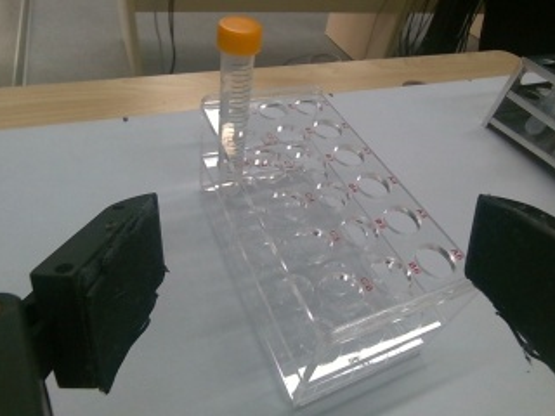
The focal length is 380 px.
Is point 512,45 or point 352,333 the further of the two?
point 512,45

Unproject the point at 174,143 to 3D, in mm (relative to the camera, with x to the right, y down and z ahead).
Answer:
(-82, -52, 298)

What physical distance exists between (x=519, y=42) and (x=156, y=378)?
149.3cm

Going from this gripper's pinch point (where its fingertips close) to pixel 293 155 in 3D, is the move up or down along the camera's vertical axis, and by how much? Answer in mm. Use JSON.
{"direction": "up", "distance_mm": 34}

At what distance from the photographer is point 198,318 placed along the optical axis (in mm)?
200

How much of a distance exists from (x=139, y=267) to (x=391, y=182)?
14.3 centimetres

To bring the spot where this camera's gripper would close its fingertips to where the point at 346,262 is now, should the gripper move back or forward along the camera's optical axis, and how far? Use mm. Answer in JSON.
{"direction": "forward", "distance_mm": 40}

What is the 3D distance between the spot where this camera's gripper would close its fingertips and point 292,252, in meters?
0.04

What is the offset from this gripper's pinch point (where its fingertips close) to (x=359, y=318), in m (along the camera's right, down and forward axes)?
(0.020, 0.033, 0.021)

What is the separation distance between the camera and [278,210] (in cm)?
16.8

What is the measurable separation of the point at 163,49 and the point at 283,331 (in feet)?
6.47

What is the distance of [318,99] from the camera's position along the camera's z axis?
235 mm

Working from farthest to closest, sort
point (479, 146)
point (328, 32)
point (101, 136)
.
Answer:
point (328, 32)
point (479, 146)
point (101, 136)

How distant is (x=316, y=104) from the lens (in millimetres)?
231

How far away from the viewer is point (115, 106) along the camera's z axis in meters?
0.35

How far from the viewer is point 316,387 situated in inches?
7.19

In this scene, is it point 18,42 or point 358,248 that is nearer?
point 358,248

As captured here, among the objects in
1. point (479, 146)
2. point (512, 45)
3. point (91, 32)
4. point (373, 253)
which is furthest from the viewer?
point (91, 32)

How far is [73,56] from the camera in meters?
1.72

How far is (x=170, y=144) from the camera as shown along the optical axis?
295 mm

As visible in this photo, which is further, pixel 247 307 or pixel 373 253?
pixel 247 307

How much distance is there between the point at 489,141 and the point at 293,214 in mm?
291

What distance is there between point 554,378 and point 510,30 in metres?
1.41

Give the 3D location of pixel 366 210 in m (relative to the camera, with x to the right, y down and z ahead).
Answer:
(0.042, 0.001, 0.175)

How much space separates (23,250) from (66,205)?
0.128 feet

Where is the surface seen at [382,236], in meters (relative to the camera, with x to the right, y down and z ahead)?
(0.046, 0.013, 0.166)

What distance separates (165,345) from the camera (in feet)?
0.61
